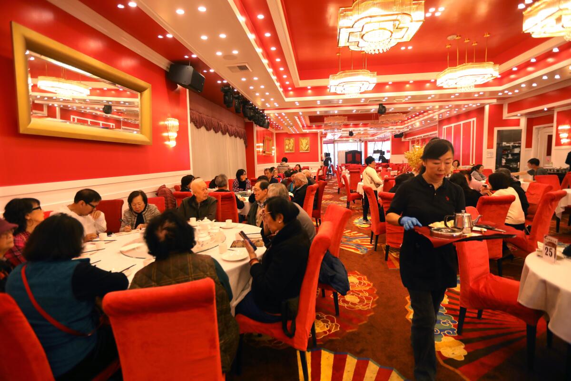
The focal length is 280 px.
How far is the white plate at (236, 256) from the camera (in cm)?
193.9
